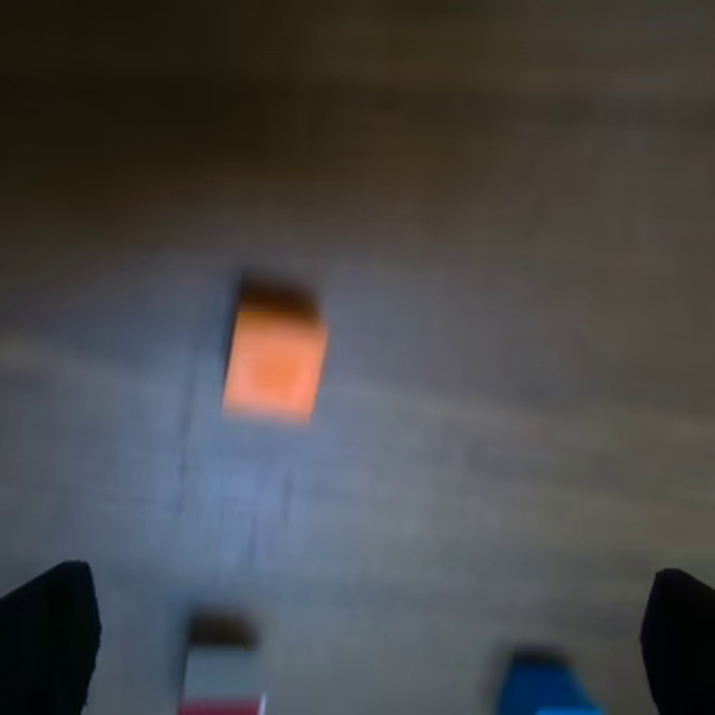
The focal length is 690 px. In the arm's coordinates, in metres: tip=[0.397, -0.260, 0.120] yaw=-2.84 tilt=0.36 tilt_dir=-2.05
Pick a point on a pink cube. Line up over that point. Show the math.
Pink cube: pixel (221, 690)
Going straight down, the gripper lands at: (294, 405)
Error right in the image: about -0.025 m
Error up in the image: about -0.095 m
Image right, in the arm's axes = (cos(yaw), sin(yaw)) = (cos(-2.84), sin(-2.84)) = (-0.955, -0.297)
Image up, in the arm's axes = (-sin(yaw), cos(yaw)) = (0.297, -0.955)
Move = error right * image right + error up * image up = -0.025 * (-0.955, -0.297) + (-0.095) * (0.297, -0.955) = (-0.004, 0.098) m
Goal = tip + move = (0.397, -0.260) + (-0.004, 0.098) = (0.393, -0.162) m
Length of the move = sqrt((-0.004)^2 + 0.098^2) = 0.098 m
Lined up before moving (within 0.02 m)? 0.098 >= 0.02, so no
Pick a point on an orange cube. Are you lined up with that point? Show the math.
Orange cube: pixel (274, 359)
Going straight down, the gripper lands at: (294, 405)
Error right in the image: about -0.005 m
Error up in the image: about 0.013 m
Image right, in the arm's axes = (cos(yaw), sin(yaw)) = (cos(-2.84), sin(-2.84)) = (-0.955, -0.297)
Image up, in the arm's axes = (-sin(yaw), cos(yaw)) = (0.297, -0.955)
Move = error right * image right + error up * image up = -0.005 * (-0.955, -0.297) + 0.013 * (0.297, -0.955) = (0.009, -0.011) m
Goal = tip + move = (0.397, -0.260) + (0.009, -0.011) = (0.406, -0.271) m
Length of the move = sqrt(0.009^2 + (-0.011)^2) = 0.014 m
Lined up (within 0.02 m)? 0.014 < 0.02, so yes
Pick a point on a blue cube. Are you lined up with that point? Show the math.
Blue cube: pixel (552, 699)
Going straight down, the gripper lands at: (294, 405)
Error right in the image: about 0.088 m
Error up in the image: about -0.117 m
Image right, in the arm's axes = (cos(yaw), sin(yaw)) = (cos(-2.84), sin(-2.84)) = (-0.955, -0.297)
Image up, in the arm's axes = (-sin(yaw), cos(yaw)) = (0.297, -0.955)
Move = error right * image right + error up * image up = 0.088 * (-0.955, -0.297) + (-0.117) * (0.297, -0.955) = (-0.119, 0.086) m
Goal = tip + move = (0.397, -0.260) + (-0.119, 0.086) = (0.278, -0.174) m
Length of the move = sqrt((-0.119)^2 + 0.086^2) = 0.147 m
Lined up (within 0.02 m)? 0.147 >= 0.02, so no
